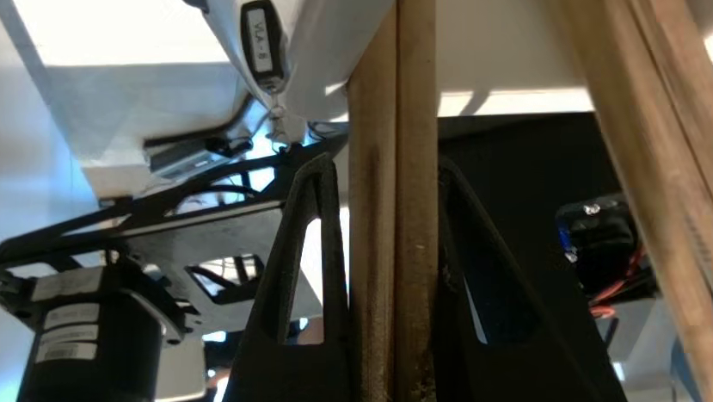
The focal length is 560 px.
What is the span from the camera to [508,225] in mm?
287

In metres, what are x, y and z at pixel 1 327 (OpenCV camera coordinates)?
(-0.413, 0.147, 0.625)

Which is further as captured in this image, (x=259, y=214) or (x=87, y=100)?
(x=87, y=100)

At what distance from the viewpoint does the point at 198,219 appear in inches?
12.91

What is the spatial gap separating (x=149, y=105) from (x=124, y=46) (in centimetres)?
19.3

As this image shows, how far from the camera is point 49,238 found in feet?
1.153

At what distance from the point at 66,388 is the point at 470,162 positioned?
0.875 feet

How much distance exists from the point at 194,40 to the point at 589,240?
0.842 metres

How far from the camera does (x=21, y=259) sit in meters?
0.350

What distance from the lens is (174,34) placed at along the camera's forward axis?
100.2cm

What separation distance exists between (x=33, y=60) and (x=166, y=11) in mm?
254

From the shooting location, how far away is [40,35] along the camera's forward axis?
907 millimetres

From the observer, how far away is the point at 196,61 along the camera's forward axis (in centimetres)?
107.8

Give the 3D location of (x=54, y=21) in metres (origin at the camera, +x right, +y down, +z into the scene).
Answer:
(-0.496, -0.294, 0.890)

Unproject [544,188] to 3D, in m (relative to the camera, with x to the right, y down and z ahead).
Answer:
(0.097, -0.006, 0.295)

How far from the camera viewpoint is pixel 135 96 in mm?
1128

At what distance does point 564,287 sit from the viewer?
27.2 cm

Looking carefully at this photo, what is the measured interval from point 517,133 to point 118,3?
2.662 ft

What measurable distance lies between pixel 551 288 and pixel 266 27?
223 millimetres
